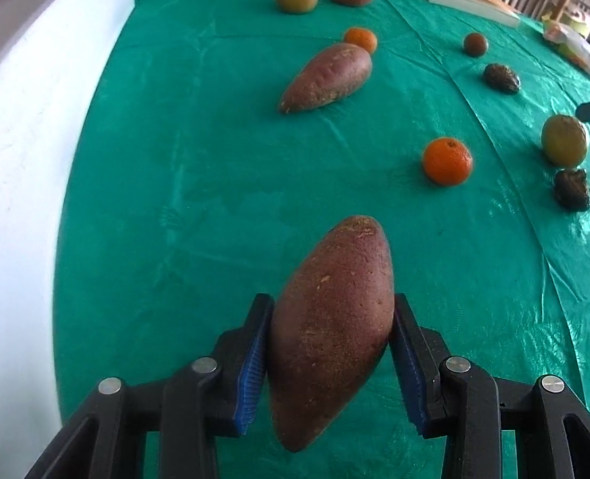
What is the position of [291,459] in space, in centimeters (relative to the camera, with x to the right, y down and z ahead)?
(-0.4, 9.6, 12.0)

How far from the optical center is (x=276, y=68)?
0.810 feet

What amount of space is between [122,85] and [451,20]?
447mm

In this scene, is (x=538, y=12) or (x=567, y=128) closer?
(x=567, y=128)

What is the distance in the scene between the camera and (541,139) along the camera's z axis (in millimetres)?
225

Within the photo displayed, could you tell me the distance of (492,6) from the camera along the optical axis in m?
0.391

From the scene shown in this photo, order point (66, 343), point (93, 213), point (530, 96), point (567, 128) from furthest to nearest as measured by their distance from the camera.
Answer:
point (530, 96) → point (567, 128) → point (93, 213) → point (66, 343)

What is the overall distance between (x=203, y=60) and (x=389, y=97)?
163 mm

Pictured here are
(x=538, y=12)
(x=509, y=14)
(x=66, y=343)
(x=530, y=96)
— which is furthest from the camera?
(x=538, y=12)

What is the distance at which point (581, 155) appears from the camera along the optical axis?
0.647ft

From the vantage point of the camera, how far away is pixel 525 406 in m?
0.059

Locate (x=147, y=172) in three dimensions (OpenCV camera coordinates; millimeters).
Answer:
(-92, -40, 186)

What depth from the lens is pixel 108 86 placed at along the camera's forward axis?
22.5 cm

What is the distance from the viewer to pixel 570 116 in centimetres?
20.0

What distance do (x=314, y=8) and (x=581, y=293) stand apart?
40.0cm

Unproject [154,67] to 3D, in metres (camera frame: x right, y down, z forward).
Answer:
(-0.127, -0.146, 0.240)

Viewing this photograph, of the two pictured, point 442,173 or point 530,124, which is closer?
point 442,173

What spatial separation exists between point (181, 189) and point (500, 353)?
203 millimetres

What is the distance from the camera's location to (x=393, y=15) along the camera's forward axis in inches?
13.23

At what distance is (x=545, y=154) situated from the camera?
0.765ft

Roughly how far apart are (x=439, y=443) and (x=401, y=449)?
0.065 ft

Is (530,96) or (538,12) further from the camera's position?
(538,12)

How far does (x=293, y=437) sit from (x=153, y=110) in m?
0.224
